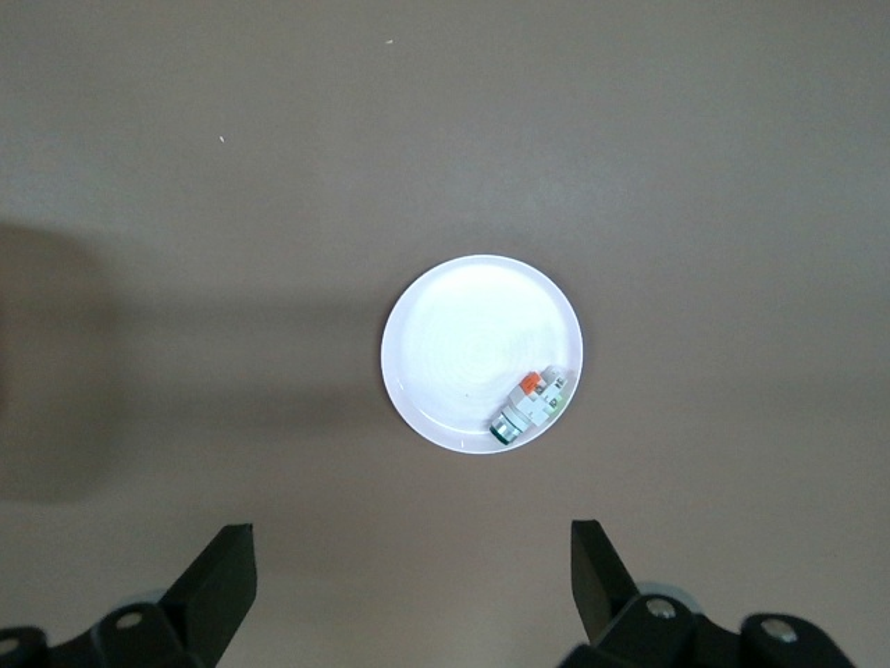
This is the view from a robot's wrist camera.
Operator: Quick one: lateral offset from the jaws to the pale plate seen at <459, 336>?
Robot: 0.025 m right
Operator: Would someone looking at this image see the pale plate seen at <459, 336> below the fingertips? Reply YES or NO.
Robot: NO
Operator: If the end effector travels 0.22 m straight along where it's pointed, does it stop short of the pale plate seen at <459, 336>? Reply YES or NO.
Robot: YES
